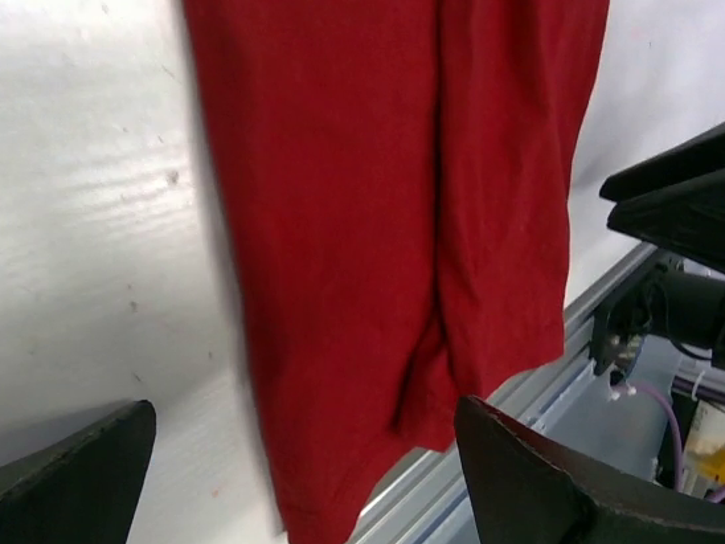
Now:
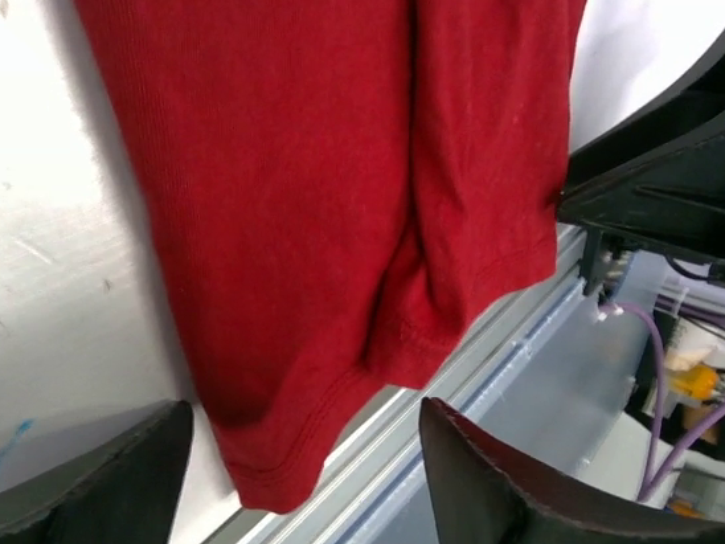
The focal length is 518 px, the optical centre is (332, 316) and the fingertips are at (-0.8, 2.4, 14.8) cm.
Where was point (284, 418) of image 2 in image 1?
[330, 470]
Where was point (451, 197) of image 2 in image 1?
[468, 293]
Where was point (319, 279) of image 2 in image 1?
[362, 358]
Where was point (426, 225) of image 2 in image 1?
[448, 315]
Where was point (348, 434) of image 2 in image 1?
[381, 490]
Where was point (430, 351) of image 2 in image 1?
[451, 419]
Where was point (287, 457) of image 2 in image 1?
[332, 502]
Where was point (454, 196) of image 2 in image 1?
[470, 292]
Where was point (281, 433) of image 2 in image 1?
[327, 482]
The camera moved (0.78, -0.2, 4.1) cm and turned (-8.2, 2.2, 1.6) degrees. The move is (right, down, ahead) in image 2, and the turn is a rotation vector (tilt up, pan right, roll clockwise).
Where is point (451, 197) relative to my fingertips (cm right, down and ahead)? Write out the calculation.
In image 1: (468, 293)
Lens distortion: small
With the camera's turn undone = (468, 293) rotated by (8.2, -2.2, -1.6) degrees = (447, 215)
Parallax in y = 215 − 197 = 18 px
Pixels from centre = 215 − 316 = -101 px
Depth = (focal length × move down − pixels from centre × move ahead) / parallax = (518 × (-0.2) − (-101) × 4.1) / 18 = (-103.6 − (-414.1)) / 18 = 310.5 / 18 = 17.2 cm
Right of the camera = (x − centre x) × depth / focal length = (451 − 332) × 17.2 / 518 = 4.0 cm
Down from the camera = (y − centre y) × depth / focal length = (197 − 316) × 17.2 / 518 = -4.0 cm
Offset = (right, down, depth) − fingertips = (4.0, -4.0, 17.2) − (-0.8, 2.4, 14.8) = (4.8, -6.4, 2.4) cm
Between the fingers? no
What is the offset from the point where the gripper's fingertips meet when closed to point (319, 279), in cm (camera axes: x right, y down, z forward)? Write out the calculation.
In image 1: (362, 358)
Lens distortion: small
With the camera's turn undone = (362, 358) rotated by (8.2, -2.2, -1.6) degrees = (342, 283)
Parallax in x = 342 − 319 = 23 px
Pixels from centre = 342 − 332 = 10 px
Depth = (focal length × move right − pixels from centre × move ahead) / parallax = (518 × 0.78 − 10 × 4.1) / 23 = (404.04 − 41) / 23 = 363.04 / 23 = 15.8 cm
Right of the camera = (x − centre x) × depth / focal length = (319 − 332) × 15.8 / 518 = -0.4 cm
Down from the camera = (y − centre y) × depth / focal length = (279 − 316) × 15.8 / 518 = -1.1 cm
Offset = (right, down, depth) − fingertips = (-0.4, -1.1, 15.8) − (-0.8, 2.4, 14.8) = (0.4, -3.5, 1.0) cm
Between the fingers? no
